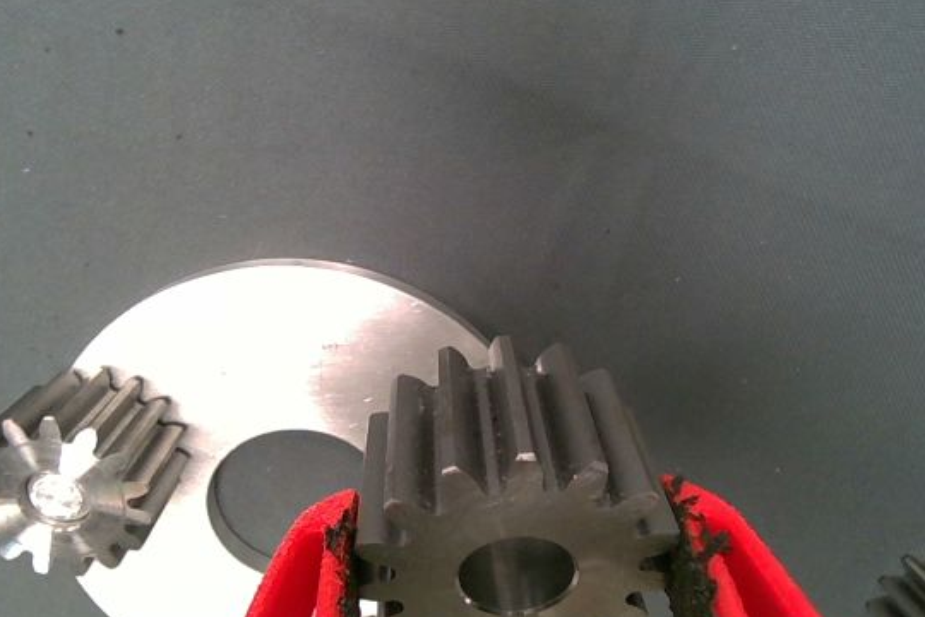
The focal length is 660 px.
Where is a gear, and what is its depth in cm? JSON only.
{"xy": [516, 527], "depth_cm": 8.0}
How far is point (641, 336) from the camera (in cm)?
17.7
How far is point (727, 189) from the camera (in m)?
0.165
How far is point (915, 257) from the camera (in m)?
0.176
